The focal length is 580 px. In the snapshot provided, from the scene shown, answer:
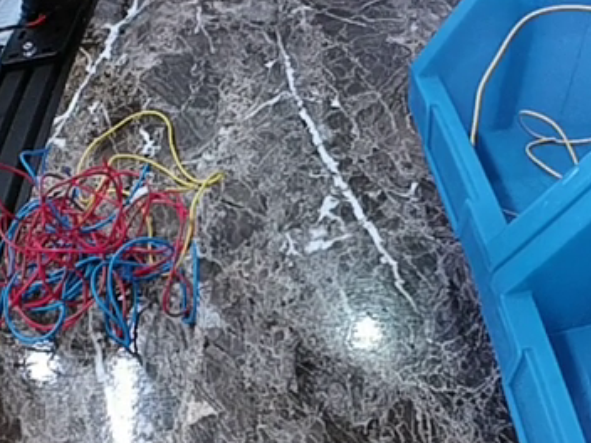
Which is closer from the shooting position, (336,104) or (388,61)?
(336,104)

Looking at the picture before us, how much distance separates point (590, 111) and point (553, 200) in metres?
0.186

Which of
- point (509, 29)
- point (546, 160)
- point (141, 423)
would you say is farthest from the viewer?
point (546, 160)

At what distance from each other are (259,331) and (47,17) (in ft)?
1.295

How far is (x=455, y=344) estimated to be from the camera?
0.285 metres

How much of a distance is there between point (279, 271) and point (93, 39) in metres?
0.311

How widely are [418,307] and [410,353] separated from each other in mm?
27

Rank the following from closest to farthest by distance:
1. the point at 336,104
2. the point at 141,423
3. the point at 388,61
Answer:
the point at 141,423, the point at 336,104, the point at 388,61

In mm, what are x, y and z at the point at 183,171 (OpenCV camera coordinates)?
(-73, -32, 370)

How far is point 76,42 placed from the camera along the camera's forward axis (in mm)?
488

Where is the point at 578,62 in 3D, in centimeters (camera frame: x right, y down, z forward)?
(18.1, -10.3, 33.0)

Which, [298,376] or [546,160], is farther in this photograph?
[546,160]

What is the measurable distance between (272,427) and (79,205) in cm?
18.6

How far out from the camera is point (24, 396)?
28.1 cm

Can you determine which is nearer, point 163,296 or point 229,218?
point 163,296

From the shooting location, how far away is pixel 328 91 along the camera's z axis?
16.39 inches

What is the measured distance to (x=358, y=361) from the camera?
0.934 ft

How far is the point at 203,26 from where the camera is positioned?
0.486 metres

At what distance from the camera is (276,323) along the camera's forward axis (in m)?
0.302

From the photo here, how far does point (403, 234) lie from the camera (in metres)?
0.331

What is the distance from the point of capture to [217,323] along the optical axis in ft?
0.995

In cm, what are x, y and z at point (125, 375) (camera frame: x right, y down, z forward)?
(-9.0, 8.0, 28.7)

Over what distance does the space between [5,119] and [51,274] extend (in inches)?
8.13
